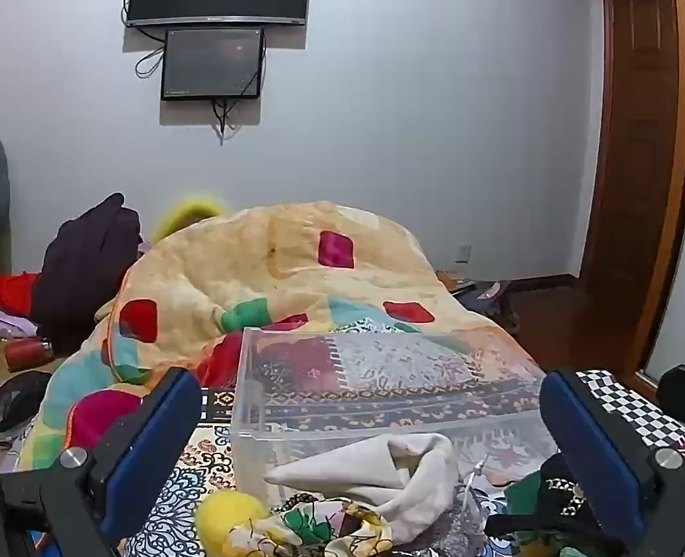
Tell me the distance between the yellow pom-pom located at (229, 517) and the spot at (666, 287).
It's about 149 cm.

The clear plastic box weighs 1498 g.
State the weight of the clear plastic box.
1498 g

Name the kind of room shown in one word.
Bedroom

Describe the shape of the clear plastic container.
It is a rectangular box.

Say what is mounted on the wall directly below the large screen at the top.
a smaller black-framed screen

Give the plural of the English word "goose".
geese

